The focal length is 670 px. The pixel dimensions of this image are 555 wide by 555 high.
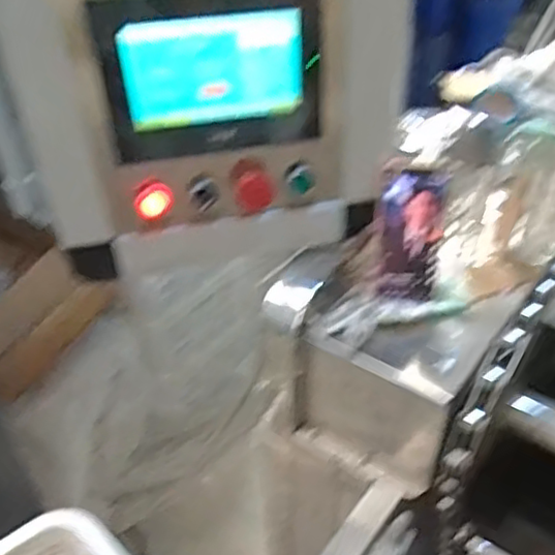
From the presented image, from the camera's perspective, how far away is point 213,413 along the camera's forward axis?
2110 mm

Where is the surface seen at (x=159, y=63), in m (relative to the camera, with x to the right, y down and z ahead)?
(-0.101, -0.183, 0.639)

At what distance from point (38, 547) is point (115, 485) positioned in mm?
1028

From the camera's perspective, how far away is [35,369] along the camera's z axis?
1.552 meters

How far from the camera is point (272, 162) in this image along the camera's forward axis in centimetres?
73.2

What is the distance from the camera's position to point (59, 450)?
1.555 meters

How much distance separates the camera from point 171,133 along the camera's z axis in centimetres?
69.0

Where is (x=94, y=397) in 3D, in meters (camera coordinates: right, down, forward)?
(-0.430, 0.288, 1.605)

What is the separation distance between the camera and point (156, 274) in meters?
1.727

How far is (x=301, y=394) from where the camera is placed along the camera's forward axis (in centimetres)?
84.3

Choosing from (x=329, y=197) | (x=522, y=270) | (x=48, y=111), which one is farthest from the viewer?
(x=522, y=270)

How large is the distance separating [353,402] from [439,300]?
0.533 feet

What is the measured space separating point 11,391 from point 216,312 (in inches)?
25.30

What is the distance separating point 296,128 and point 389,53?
12.0 centimetres

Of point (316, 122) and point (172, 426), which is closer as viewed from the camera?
point (316, 122)

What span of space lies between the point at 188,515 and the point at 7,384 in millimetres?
671

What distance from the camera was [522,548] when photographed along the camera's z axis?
1141 millimetres

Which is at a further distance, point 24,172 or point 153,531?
point 153,531

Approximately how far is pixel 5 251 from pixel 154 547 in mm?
918

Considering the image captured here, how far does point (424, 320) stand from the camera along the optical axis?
0.772 metres

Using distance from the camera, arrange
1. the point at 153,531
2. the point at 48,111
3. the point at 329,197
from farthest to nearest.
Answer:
the point at 153,531 → the point at 329,197 → the point at 48,111

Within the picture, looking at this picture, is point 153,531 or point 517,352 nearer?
point 517,352

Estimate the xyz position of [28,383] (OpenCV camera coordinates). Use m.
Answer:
(-0.557, 0.245, 1.543)
